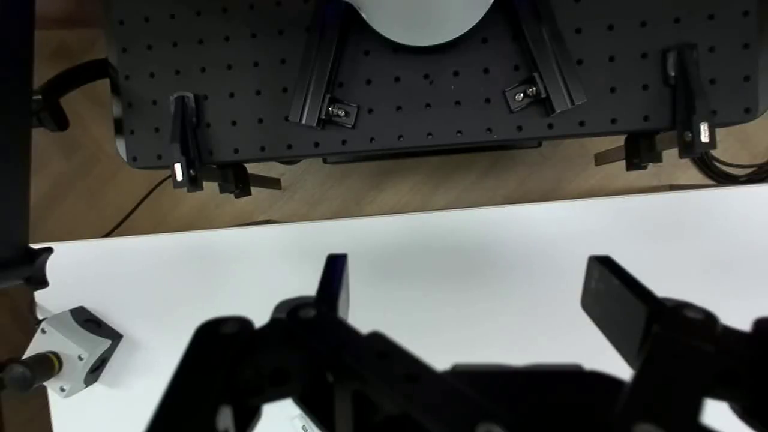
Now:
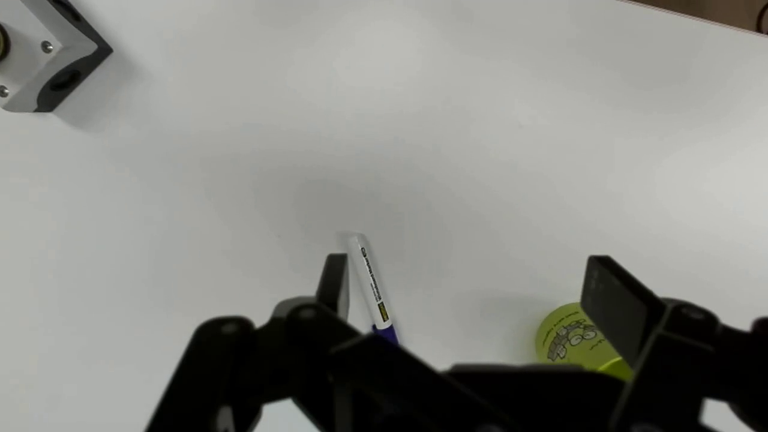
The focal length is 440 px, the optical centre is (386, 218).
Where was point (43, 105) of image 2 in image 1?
[88, 383]
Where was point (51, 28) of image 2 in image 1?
[81, 345]
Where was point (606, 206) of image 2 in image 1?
[471, 350]
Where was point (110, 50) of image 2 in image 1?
[121, 336]
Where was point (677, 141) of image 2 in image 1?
[503, 291]
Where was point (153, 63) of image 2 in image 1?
[147, 336]
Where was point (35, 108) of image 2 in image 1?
[84, 387]
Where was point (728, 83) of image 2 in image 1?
[522, 242]
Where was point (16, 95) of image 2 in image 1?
[70, 388]
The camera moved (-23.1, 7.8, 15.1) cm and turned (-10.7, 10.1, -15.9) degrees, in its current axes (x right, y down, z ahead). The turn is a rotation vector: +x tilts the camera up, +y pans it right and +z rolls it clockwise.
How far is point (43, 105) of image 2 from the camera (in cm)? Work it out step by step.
Match in image 1: (88, 383)
Lens distortion: small
With the camera's turn undone = (88, 383) rotated by (10.7, -10.1, 15.9) degrees = (-55, 206)
Shift in y = 206 - 105 = 101 px
Pixels from centre = 206 - 218 = -12 px
Depth = (focal length * move down - pixels from centre * move ahead) / shift = (440 * 7.8 - (-12) * 15.1) / 101 = (3432 - (-181.2)) / 101 = 3613.2 / 101 = 35.8 cm
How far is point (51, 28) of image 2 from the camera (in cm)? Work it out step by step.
Match in image 1: (81, 345)
Lens distortion: small
With the camera's turn undone = (81, 345) rotated by (10.7, -10.1, 15.9) degrees = (-59, 163)
Shift in y = 163 - 28 = 135 px
Pixels from centre = 163 - 218 = -55 px
Depth = (focal length * move down - pixels from centre * move ahead) / shift = (440 * 7.8 - (-55) * 15.1) / 135 = (3432 - (-830.5)) / 135 = 4262.5 / 135 = 31.6 cm
